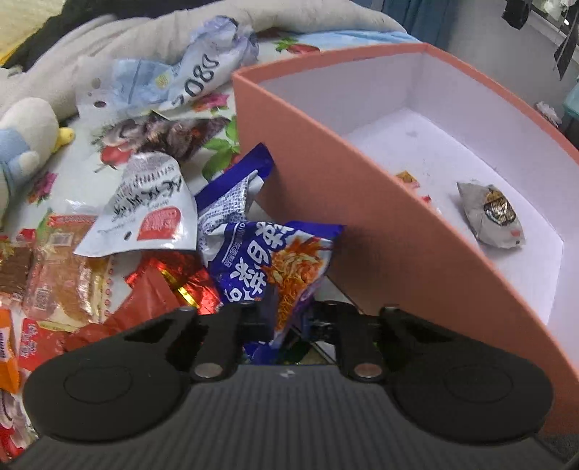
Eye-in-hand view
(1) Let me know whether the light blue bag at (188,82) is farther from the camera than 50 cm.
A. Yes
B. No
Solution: B. No
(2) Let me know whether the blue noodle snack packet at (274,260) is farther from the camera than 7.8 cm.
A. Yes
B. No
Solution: A. Yes
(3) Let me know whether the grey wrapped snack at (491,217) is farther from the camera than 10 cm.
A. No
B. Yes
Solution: B. Yes
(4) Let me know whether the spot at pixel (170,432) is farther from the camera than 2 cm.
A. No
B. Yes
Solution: B. Yes
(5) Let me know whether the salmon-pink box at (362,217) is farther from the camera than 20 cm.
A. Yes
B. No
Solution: B. No
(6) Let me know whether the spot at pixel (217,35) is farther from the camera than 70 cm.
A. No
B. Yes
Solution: A. No
